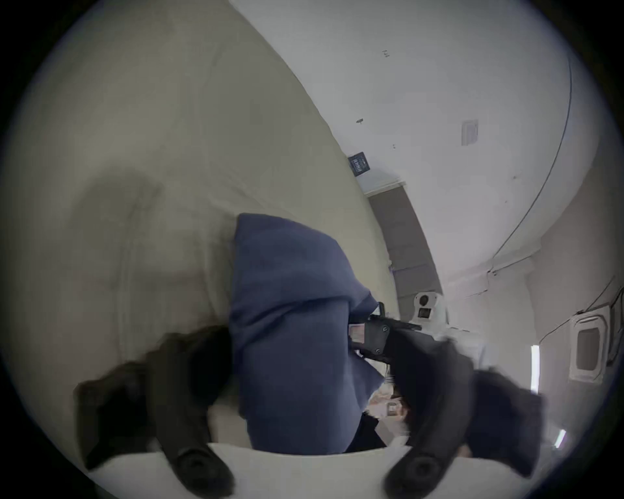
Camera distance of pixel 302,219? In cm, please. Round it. 22
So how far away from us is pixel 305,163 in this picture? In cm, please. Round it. 29
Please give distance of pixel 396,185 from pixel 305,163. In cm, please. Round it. 121
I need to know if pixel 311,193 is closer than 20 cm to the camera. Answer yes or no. No.
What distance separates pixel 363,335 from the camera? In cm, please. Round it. 18
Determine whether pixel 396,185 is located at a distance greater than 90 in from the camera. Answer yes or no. No.
